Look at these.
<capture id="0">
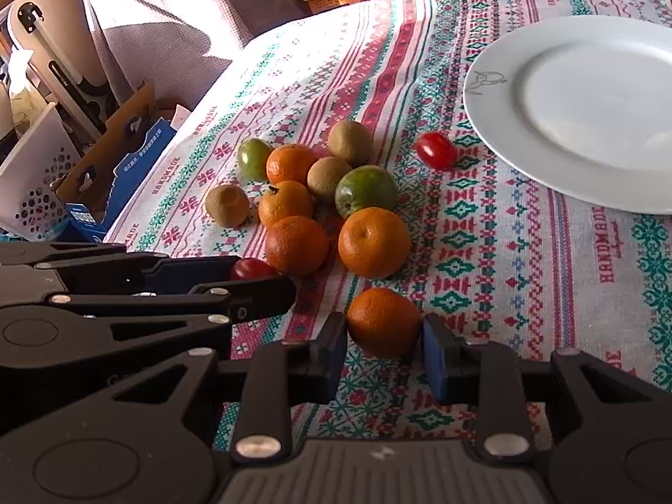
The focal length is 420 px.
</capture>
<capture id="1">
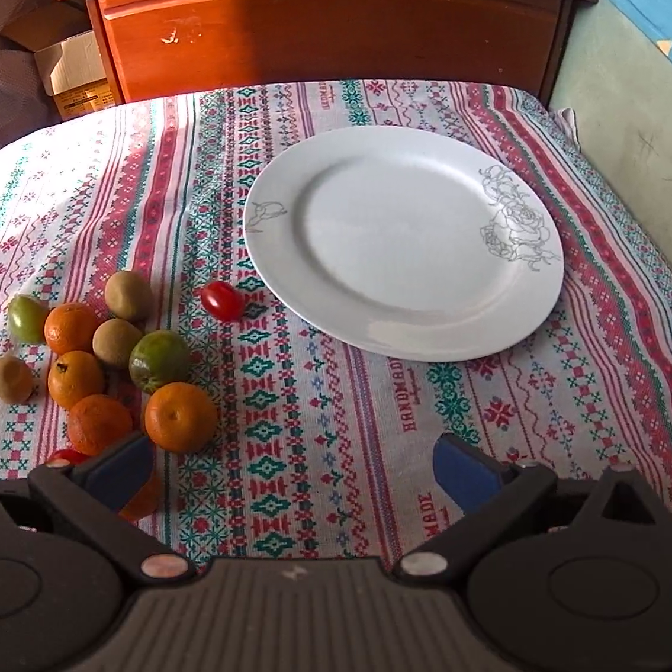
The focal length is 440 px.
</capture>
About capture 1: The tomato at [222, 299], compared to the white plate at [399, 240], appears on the left side in the image.
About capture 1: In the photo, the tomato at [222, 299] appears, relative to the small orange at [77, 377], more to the right.
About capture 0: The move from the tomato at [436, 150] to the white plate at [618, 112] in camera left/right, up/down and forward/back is 11.2 cm right, 2.6 cm up and 1.1 cm back.
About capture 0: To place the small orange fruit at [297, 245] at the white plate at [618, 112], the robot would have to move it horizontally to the right in the image.
